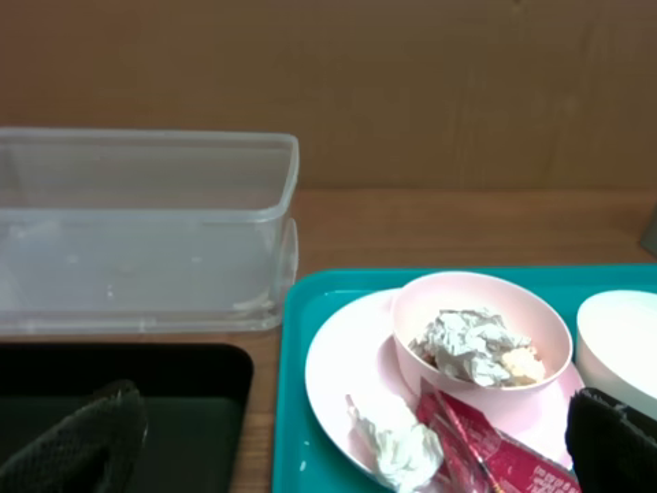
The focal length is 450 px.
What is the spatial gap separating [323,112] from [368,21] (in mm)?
123

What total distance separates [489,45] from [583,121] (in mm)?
176

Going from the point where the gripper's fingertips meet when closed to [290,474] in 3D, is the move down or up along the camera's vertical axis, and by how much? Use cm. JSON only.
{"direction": "down", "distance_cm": 9.6}

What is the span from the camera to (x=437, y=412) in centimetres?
24.7

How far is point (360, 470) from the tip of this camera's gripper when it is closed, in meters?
0.190

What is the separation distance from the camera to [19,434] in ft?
0.917

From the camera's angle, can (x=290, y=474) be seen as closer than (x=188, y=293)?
Yes

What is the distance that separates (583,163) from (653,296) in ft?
1.179

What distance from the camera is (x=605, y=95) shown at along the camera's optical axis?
1.876ft

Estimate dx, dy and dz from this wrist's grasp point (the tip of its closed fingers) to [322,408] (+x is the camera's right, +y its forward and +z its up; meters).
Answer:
(-0.009, 0.183, -0.067)

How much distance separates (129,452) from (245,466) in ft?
0.629

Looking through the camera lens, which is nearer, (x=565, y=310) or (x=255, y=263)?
(x=255, y=263)

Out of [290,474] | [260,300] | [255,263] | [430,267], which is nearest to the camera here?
[290,474]

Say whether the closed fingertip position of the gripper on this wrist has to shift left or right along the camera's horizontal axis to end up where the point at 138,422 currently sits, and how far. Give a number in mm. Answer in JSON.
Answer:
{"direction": "left", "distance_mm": 46}

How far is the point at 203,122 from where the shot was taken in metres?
0.596

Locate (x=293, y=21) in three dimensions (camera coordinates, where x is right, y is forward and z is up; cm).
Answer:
(-4.1, 53.3, 26.8)

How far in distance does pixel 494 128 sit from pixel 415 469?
0.497 m

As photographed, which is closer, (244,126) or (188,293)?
(188,293)

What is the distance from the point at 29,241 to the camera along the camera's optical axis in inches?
13.27

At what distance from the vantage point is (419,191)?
2.048 ft

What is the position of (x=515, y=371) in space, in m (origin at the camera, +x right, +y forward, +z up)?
(0.125, 0.289, -0.084)

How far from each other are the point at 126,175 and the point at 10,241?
17.1 centimetres

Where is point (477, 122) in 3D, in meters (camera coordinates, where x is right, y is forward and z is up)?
(0.201, 0.591, 0.168)

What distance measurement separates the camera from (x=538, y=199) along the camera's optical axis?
60.7cm

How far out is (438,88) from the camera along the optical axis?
56.8 cm

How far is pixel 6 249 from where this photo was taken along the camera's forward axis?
34.3 cm

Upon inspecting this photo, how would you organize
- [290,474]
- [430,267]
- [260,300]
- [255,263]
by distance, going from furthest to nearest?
[430,267] > [260,300] > [255,263] > [290,474]
